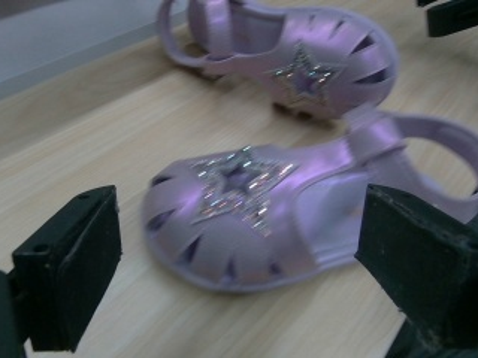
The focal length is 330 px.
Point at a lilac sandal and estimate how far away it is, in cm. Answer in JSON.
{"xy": [317, 52], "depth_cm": 19.4}
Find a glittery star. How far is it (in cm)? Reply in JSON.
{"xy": [239, 176], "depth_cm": 14.9}
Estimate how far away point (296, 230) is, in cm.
13.9
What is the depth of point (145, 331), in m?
0.147
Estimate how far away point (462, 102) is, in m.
0.285
